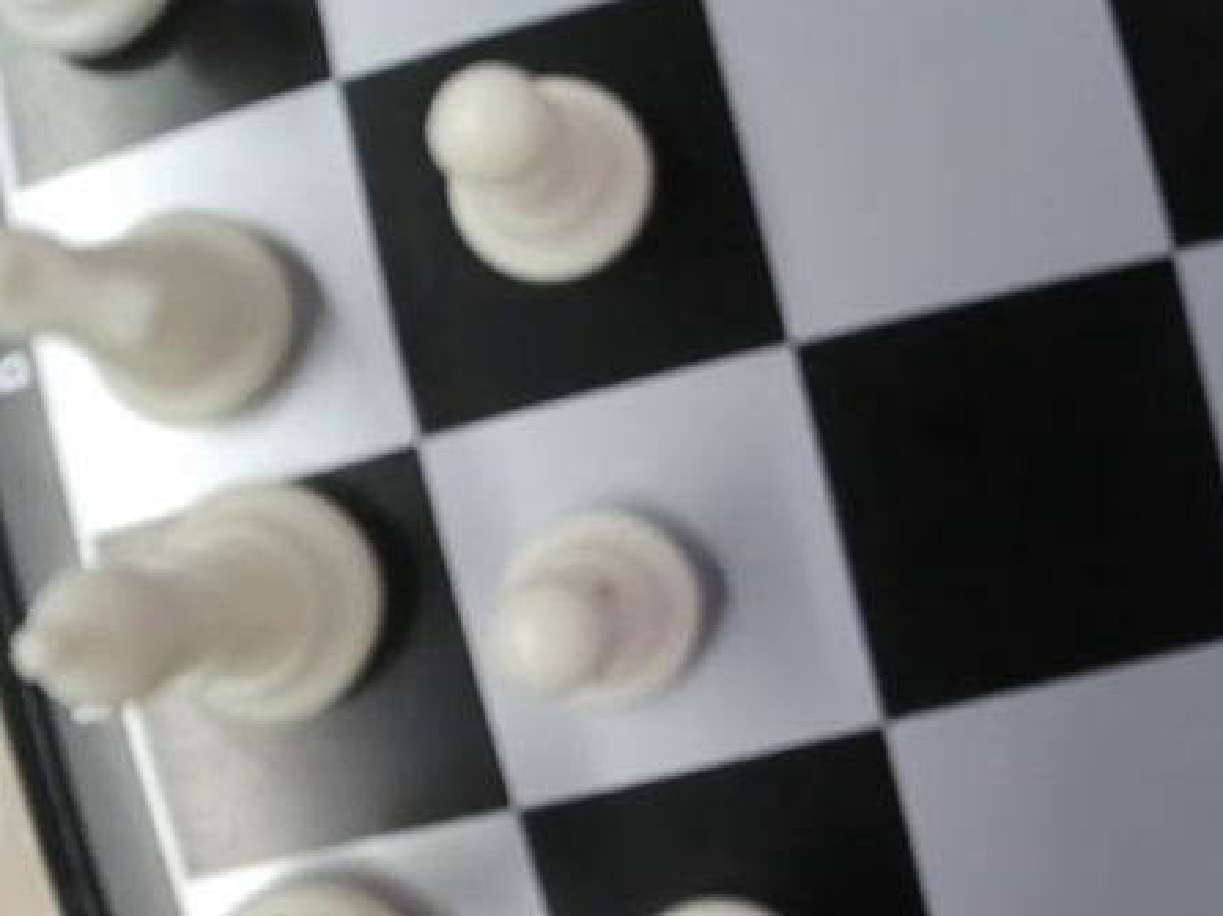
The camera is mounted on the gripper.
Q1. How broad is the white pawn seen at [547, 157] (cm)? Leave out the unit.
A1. 1.6

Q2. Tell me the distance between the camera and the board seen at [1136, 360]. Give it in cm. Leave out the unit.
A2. 10.9

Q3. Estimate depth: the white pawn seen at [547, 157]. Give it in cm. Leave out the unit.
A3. 9.2

